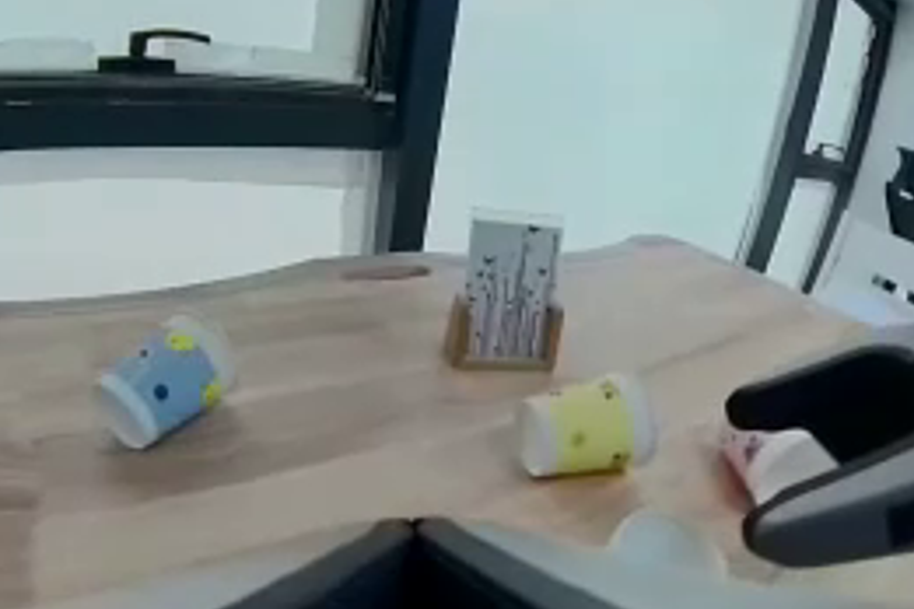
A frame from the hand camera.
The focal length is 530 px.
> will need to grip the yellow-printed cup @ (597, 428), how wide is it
approx. 62 millimetres
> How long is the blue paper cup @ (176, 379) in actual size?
approx. 96 millimetres
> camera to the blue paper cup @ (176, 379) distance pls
approx. 325 millimetres
